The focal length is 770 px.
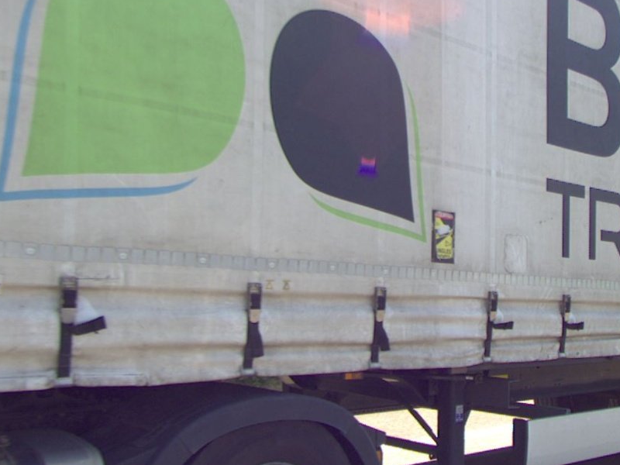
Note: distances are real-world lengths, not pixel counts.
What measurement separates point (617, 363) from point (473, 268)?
2.65 m

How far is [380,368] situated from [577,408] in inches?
206

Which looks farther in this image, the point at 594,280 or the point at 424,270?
the point at 594,280

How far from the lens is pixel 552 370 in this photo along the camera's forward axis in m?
5.07

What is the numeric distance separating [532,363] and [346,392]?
212cm

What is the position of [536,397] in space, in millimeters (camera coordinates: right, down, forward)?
(1585, 1109, 5204)

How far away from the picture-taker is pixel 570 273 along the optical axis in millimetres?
4420

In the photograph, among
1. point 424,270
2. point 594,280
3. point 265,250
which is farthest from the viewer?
point 594,280

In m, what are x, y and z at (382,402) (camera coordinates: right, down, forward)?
(0.66, 1.48, 6.79)

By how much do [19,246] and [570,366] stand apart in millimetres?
3976

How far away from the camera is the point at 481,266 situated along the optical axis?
12.8 ft

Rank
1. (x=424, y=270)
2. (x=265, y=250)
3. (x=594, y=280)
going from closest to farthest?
(x=265, y=250) → (x=424, y=270) → (x=594, y=280)

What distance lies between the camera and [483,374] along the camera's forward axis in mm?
4564

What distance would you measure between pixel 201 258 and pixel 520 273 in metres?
1.95

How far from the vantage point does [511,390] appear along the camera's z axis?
15.6 feet

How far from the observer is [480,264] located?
3.92 m

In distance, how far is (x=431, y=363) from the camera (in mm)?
3764

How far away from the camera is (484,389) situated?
15.5 feet

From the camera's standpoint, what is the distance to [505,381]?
4443 millimetres

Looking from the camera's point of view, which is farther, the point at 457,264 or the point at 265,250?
the point at 457,264

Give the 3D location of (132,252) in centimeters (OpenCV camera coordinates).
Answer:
(-60, 7, 269)

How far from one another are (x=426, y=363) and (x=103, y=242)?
1.79 meters
